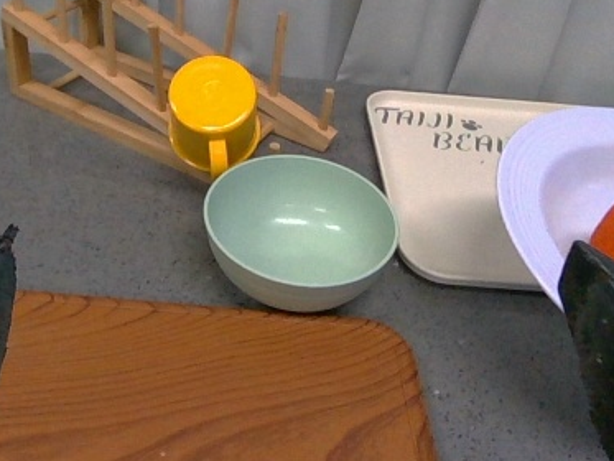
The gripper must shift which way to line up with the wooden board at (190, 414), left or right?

From what I can see, left.

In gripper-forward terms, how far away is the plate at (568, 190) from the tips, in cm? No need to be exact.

The plate at (568, 190): 29 cm.

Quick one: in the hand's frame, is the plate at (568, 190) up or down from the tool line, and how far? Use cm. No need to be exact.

The up/down offset of the plate at (568, 190) from the tool axis, in gripper coordinates, is 18 cm down.

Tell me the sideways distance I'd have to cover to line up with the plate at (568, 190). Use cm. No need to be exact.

23 cm right to line up with the plate at (568, 190).

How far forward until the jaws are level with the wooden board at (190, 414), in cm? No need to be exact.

Approx. 17 cm.

